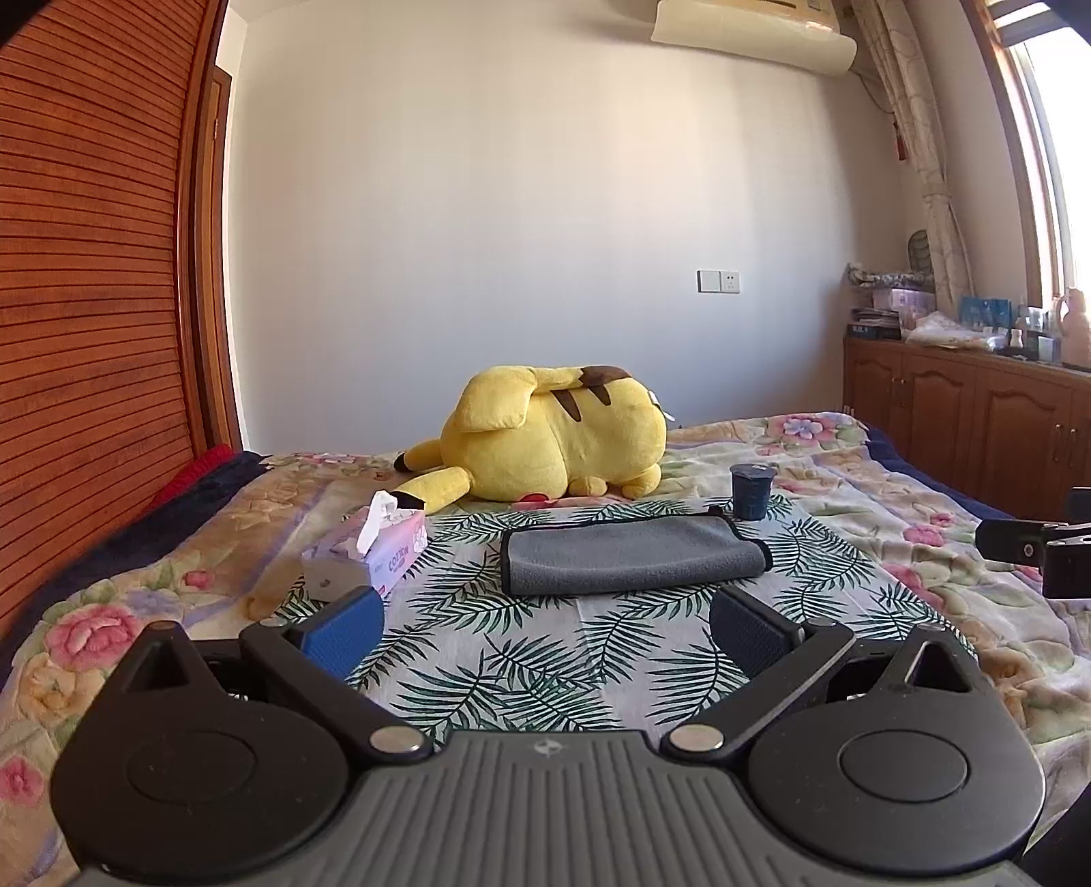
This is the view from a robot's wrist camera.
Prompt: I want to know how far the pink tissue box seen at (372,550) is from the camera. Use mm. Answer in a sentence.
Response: The camera sees the pink tissue box seen at (372,550) at a depth of 488 millimeters.

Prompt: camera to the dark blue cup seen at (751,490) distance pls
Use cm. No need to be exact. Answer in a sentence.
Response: In camera coordinates, the dark blue cup seen at (751,490) has a depth of 64 centimeters.

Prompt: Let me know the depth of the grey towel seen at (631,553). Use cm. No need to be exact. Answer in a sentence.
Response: The grey towel seen at (631,553) appears at a camera distance of 56 centimeters.

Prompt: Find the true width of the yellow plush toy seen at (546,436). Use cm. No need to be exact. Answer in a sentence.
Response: The true width of the yellow plush toy seen at (546,436) is 21 centimeters.

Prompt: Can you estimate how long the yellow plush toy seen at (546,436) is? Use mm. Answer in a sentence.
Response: The longest visible dimension of the yellow plush toy seen at (546,436) is 373 millimeters.

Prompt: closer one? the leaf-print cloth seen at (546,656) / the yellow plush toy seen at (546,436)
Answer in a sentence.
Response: Checking the leaf-print cloth seen at (546,656) against the yellow plush toy seen at (546,436), the one with less depth is the leaf-print cloth.

